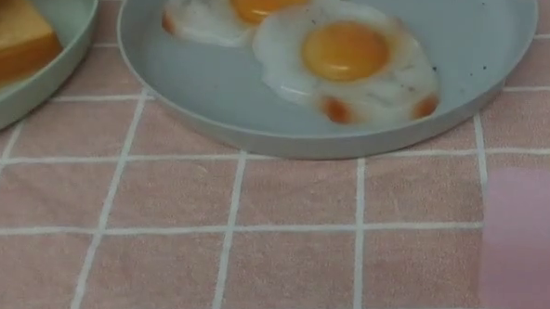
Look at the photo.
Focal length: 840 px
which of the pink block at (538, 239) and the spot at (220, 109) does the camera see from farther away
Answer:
The spot at (220, 109).
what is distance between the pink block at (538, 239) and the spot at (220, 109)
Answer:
15.5 cm.
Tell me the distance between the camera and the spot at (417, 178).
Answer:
32.2 cm.
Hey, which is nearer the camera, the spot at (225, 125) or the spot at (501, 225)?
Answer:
The spot at (501, 225).
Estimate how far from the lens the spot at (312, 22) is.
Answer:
37.8 cm.
